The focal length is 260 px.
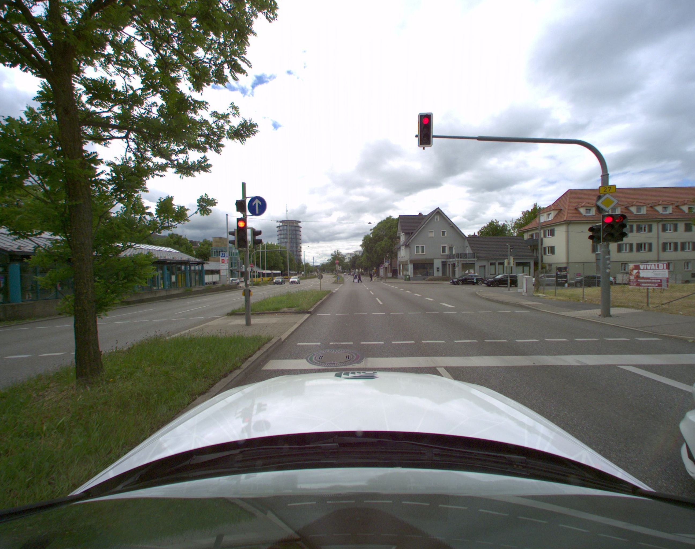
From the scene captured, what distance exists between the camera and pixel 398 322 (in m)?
8.10

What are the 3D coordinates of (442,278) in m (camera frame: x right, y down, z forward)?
(14.62, 0.85, 42.13)

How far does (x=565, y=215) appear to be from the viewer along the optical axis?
40206 millimetres

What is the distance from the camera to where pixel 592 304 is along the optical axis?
10.4m

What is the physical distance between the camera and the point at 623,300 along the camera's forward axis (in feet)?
33.6

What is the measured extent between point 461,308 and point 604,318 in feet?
14.2

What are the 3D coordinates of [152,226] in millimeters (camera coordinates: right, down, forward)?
(-2714, -620, 3523)

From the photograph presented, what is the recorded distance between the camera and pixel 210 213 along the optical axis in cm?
390

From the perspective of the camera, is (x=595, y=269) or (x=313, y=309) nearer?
(x=313, y=309)

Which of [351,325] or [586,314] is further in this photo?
[586,314]

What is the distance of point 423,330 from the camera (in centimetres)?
681

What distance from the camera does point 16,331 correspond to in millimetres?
9177

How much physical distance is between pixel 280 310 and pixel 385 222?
55.0 meters

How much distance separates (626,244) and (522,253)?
15.6m

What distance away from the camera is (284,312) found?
987 cm

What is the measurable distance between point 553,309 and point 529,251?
3636 cm

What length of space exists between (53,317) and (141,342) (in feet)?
40.9

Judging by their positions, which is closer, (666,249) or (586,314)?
(586,314)

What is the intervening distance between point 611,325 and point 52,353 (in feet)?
45.7

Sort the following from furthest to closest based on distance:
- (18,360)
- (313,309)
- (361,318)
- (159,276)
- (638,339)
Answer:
(313,309) → (361,318) → (638,339) → (18,360) → (159,276)

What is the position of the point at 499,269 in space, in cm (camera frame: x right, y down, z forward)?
(2232, -56, 3956)

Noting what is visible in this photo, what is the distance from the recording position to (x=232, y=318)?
921 centimetres

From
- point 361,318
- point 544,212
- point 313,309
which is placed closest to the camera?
point 361,318
